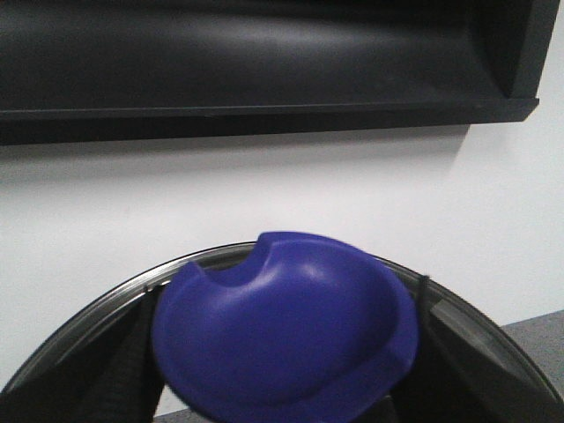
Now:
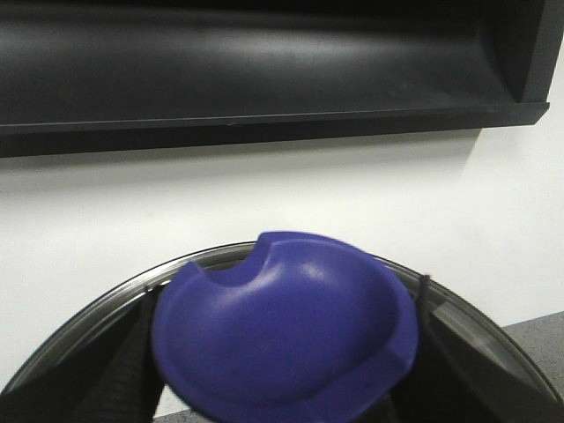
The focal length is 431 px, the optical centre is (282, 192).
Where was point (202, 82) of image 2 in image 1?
[177, 70]
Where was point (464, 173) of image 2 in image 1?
[452, 170]
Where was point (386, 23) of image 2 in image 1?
[372, 13]
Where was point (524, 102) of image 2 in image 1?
[513, 98]
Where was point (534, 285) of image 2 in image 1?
[522, 285]
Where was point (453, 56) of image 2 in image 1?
[441, 49]
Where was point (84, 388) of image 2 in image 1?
on the gripper
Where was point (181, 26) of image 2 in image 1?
[155, 11]
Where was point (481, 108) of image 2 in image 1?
[469, 103]
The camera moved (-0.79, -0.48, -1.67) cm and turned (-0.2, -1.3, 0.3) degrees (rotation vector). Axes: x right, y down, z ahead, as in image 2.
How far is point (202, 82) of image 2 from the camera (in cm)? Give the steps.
Same point in image 1: (177, 70)
Lens distortion: small
Without the rotation = (177, 70) rotated by (0.2, 1.3, -0.3) degrees = (187, 70)
Shift in x = 187 − 202 = -15 px
Pixels from centre = 187 − 282 = -95 px
Depth = (focal length × move right − pixels from centre × move ahead) / shift = (431 × (-0.79) − (-95) × (-1.67)) / (-15) = (-340.49 − 158.65) / (-15) = -499.14 / (-15) = 33.3 cm
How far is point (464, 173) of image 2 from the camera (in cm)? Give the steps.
Same point in image 1: (452, 170)
Lens distortion: small
Without the rotation = (452, 170) rotated by (0.2, 1.3, -0.3) degrees = (463, 167)
Shift in y = 167 − 173 = -6 px, too small to triangulate
Depth ≈ 51.4 cm
